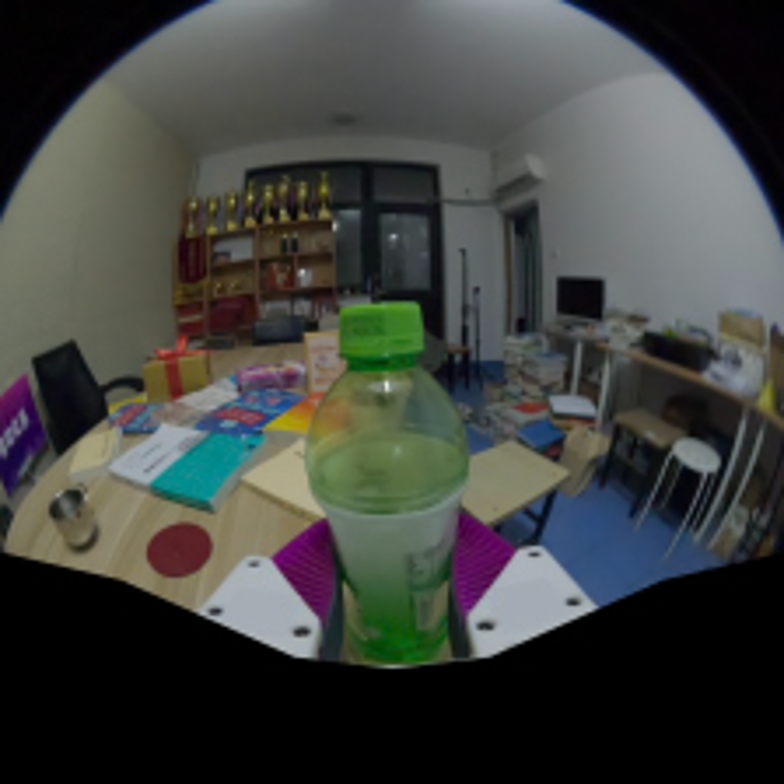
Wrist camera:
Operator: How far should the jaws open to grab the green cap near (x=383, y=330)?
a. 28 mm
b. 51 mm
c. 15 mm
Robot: c.
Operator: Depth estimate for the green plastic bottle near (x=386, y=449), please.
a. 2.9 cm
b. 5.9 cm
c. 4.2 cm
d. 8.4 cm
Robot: d.
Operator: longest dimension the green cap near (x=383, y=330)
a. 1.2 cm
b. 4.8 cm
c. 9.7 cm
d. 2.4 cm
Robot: d.
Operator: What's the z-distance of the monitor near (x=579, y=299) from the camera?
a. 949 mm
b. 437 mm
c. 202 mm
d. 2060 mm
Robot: d.
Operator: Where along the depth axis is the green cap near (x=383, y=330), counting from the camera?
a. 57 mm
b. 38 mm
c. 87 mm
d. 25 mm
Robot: c.
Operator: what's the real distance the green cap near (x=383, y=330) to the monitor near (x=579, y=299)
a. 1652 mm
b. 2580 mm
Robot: b.
